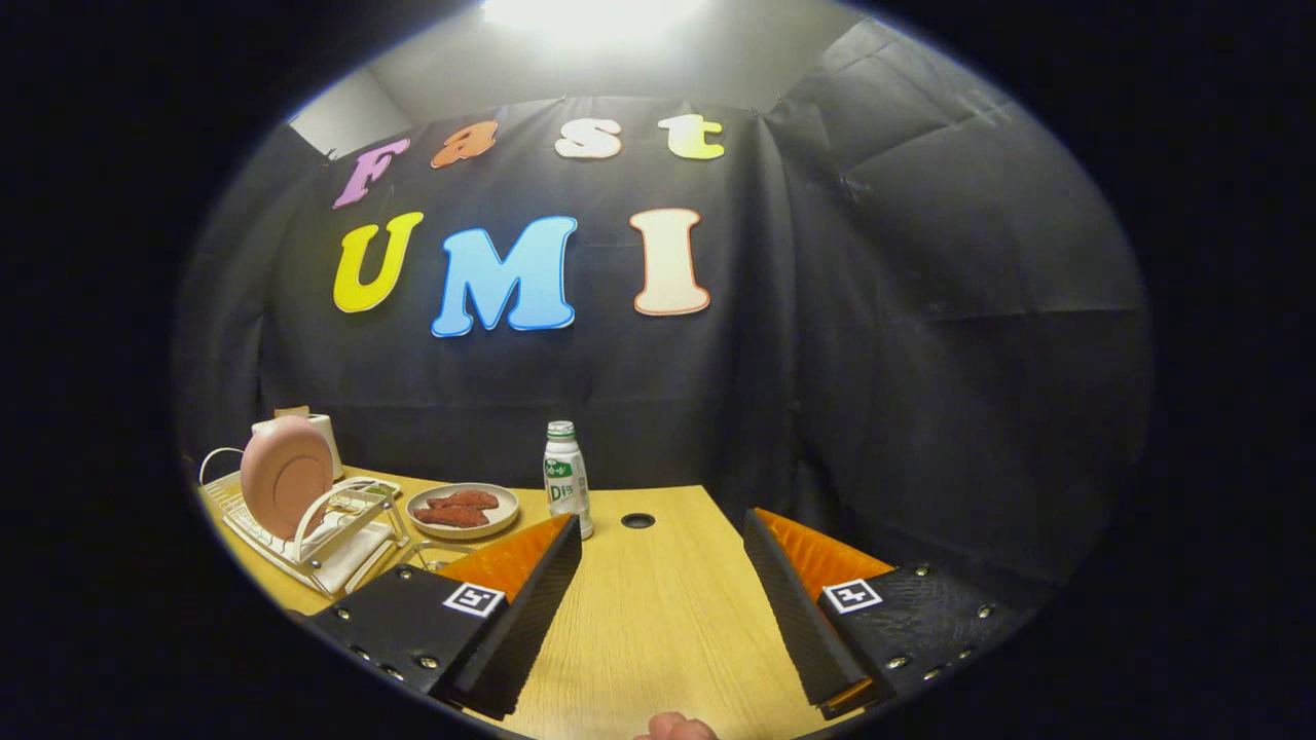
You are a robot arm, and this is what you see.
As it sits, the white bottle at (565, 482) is twenty centimetres tall.
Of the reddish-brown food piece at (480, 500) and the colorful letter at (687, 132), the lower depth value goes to the reddish-brown food piece.
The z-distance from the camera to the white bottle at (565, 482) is forty-one centimetres.
